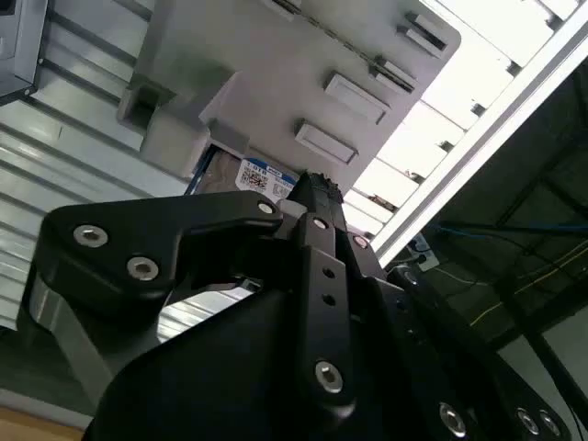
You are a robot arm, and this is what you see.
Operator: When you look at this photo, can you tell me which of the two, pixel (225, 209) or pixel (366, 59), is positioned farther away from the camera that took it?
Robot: Pixel (366, 59).
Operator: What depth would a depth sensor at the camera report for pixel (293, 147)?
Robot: 33 centimetres.
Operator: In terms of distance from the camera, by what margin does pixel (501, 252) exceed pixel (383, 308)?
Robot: 130 centimetres.
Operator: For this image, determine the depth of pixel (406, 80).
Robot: 28 centimetres.
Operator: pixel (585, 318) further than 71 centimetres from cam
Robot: Yes.
